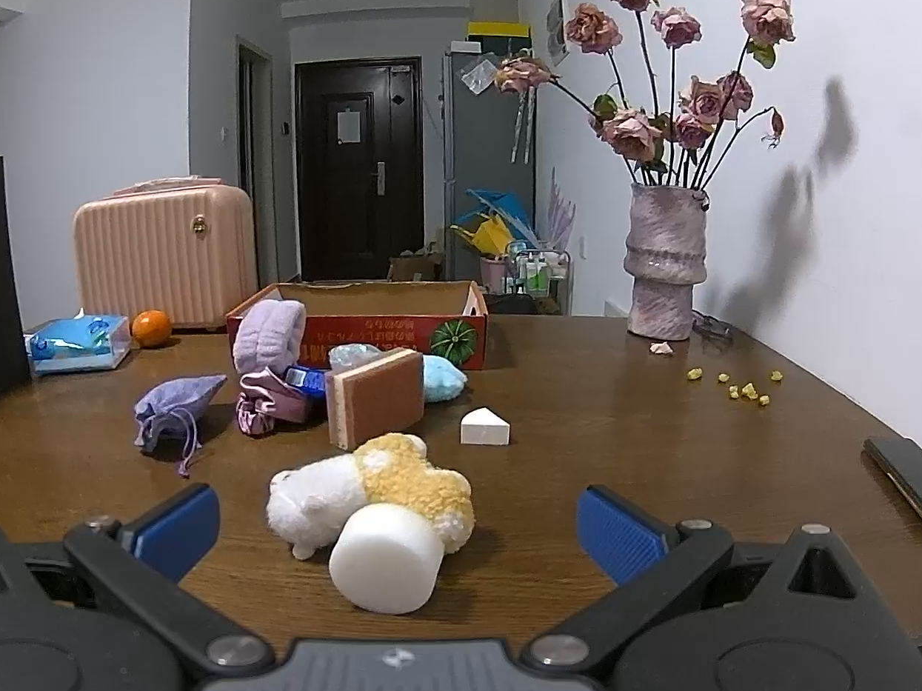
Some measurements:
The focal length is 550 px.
Prompt: If you cropped rows off the top of the photo one at a time, which of the orange near (149, 327) or the white foam cylinder near (384, 561) would disappear first?
Response: The orange

Prompt: Were the orange near (149, 327) and the vase swapped, would the camera then see the orange near (149, 327) to the left or right of the vase?
Response: Right

Prompt: If you ran a tape measure from the lens to each object, which of the vase or the white foam cylinder near (384, 561) would give the larger reading?
Response: The vase

Prompt: If objects are stored in an array ordered by image column, with index 0 at the left, which gets the last index: the vase or the white foam cylinder near (384, 561)?
Response: The vase

Prompt: Suppose the image were accidentally flipped horizontally. Would the white foam cylinder near (384, 561) then show up to the left or right of the orange near (149, 327)?
Response: Left

Prompt: Suppose both were swapped for identical balls at the same spots. Which ball would appear tinier, the white foam cylinder near (384, 561) or the orange near (149, 327)?
Response: The orange

